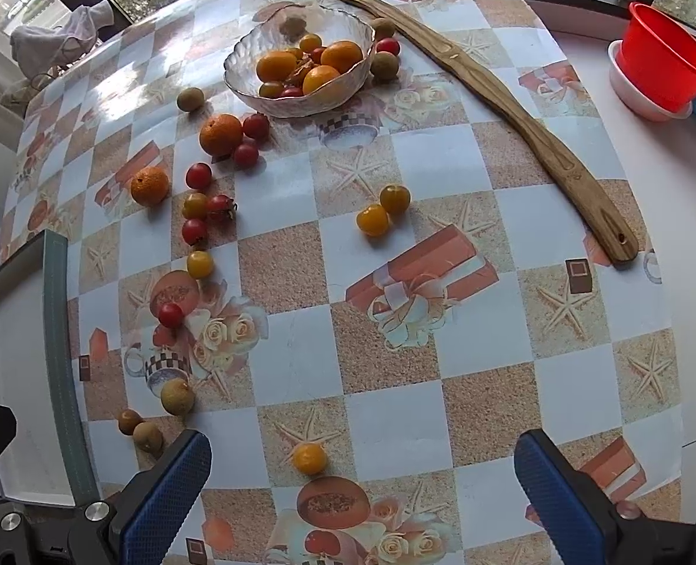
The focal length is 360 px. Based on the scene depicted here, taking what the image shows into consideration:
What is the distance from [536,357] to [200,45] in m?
0.482

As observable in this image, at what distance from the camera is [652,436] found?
0.182 meters

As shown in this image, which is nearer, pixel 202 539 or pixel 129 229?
pixel 202 539

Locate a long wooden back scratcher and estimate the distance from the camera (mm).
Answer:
(510, 108), 251 mm

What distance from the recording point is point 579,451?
0.642ft

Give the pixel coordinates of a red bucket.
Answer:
(664,61)

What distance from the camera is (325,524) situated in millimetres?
216

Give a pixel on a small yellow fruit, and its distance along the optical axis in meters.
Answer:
(309,457), 0.217 meters

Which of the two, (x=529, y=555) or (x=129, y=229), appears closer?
(x=529, y=555)

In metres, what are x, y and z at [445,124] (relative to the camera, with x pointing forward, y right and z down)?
(0.269, 0.077, -0.131)

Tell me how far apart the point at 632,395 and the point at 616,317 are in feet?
0.198

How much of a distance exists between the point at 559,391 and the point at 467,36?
0.333 meters

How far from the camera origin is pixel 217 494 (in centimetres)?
23.6

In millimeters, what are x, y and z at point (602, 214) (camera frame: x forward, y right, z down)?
(221, 190, -58)

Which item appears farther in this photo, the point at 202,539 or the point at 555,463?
the point at 202,539

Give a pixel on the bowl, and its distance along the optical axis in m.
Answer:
[247,67], 0.287 m

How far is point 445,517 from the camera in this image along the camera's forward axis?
0.203 meters

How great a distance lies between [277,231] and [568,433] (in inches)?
10.22

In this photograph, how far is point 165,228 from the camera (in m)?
0.294

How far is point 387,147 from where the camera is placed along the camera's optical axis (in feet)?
0.894

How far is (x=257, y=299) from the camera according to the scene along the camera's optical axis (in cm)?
26.3
